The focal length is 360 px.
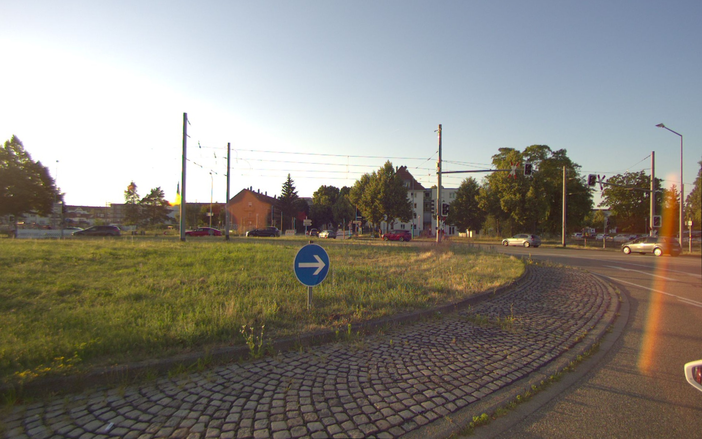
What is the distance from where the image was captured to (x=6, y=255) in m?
9.80

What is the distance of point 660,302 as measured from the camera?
7.33 meters

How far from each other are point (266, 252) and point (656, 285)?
453 inches

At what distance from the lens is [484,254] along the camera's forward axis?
15409mm

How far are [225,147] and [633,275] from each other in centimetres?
3112

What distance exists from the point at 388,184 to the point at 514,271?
50635 mm

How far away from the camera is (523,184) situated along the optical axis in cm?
4402

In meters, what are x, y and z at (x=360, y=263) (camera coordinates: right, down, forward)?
(0.20, 1.19, 10.70)

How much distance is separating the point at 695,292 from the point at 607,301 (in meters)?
3.87

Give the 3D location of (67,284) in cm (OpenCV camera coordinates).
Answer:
(-501, 104, 629)

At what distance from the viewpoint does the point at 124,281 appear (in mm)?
6921

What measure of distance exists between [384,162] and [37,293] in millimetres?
55346

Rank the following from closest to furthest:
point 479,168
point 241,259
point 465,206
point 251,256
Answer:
point 241,259 < point 251,256 < point 479,168 < point 465,206

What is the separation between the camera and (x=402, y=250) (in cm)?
1673

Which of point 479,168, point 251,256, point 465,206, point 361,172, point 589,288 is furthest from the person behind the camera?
point 361,172

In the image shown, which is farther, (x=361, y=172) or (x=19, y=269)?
(x=361, y=172)

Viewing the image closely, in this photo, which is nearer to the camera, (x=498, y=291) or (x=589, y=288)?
(x=498, y=291)

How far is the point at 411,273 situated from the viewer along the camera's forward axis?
8.87 m

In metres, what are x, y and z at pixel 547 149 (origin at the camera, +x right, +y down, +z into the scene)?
(28.22, -10.19, 52.28)

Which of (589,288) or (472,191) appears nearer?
(589,288)

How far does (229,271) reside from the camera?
813 cm

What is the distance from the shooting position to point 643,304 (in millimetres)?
7063

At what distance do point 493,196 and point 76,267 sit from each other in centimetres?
4658
